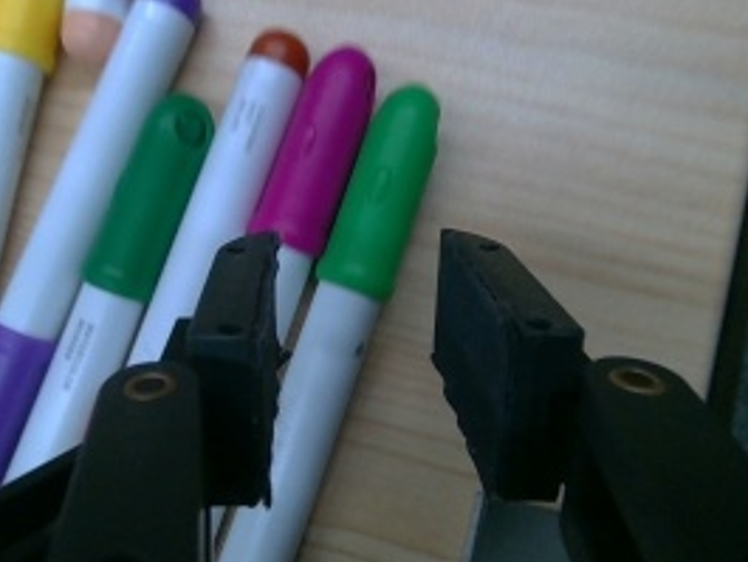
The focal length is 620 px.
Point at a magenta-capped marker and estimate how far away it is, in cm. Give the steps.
Position in the image: (317, 153)
Edges: (270, 175), (339, 201)
Apparent span = sqrt((339 - 270)**2 + (201 - 175)**2) = 74 px
Real span ~ 1.6 cm
Distance from the camera = focal length * real span / apparent span = 620 * 1.6 / 74 = 13.4 cm
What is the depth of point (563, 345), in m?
0.07
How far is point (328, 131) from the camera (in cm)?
13.5
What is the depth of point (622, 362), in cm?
7.3
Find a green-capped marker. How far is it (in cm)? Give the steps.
Position in the image: (374, 218)
Edges: (302, 324), (366, 346)
Apparent span = sqrt((366 - 302)**2 + (346 - 324)**2) = 68 px
Real span ~ 1.4 cm
Distance from the camera = focal length * real span / apparent span = 620 * 1.4 / 68 = 12.8 cm
